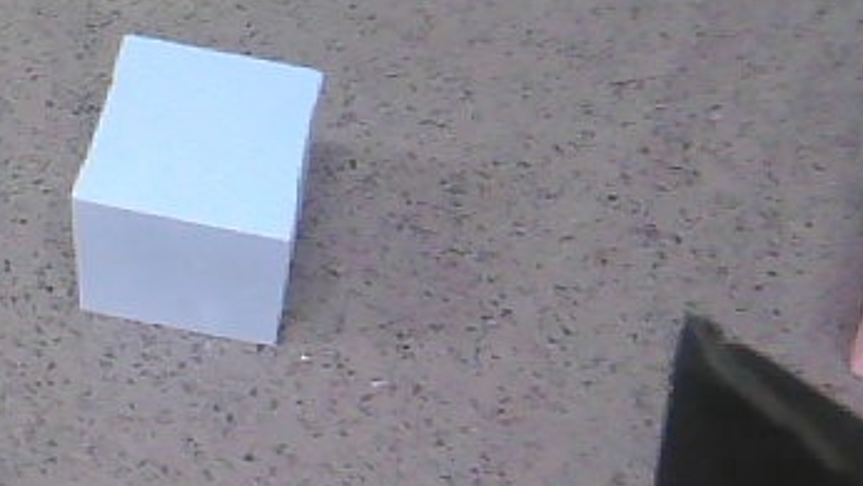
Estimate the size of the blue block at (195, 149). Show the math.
Real span ≈ 8.2 cm
Edges: (164, 323), (214, 51)
Apparent span = sqrt((214 - 164)^2 + (323 - 51)^2) = 277 px
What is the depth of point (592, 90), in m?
0.443
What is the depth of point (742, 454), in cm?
9.5
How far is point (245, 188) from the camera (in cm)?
32.8
